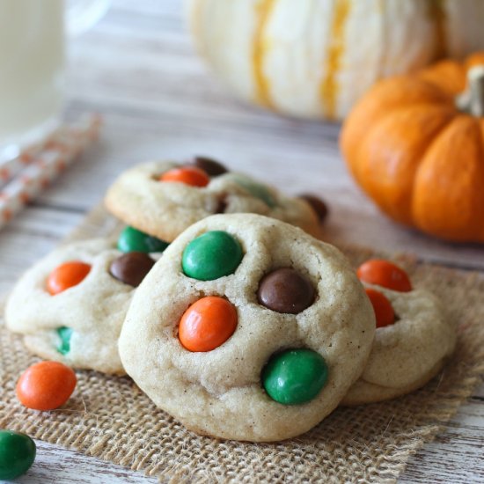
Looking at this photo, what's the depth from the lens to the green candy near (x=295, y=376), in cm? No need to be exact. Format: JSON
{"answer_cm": 28}
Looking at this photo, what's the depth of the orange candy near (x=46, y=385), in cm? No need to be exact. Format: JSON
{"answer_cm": 30}
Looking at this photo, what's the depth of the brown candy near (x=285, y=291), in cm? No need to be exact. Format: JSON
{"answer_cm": 29}
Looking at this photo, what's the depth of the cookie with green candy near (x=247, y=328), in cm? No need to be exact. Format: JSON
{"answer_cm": 29}
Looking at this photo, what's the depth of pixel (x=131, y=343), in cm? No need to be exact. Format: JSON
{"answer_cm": 29}
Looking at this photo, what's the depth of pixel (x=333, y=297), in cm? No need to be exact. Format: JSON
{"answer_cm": 29}
